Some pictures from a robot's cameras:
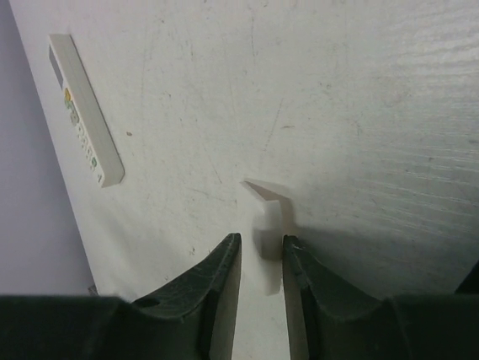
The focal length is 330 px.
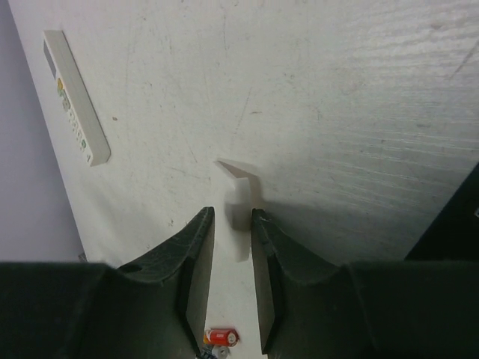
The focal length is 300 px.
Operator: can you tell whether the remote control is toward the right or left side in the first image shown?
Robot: Left.
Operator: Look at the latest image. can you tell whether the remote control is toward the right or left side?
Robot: Left.
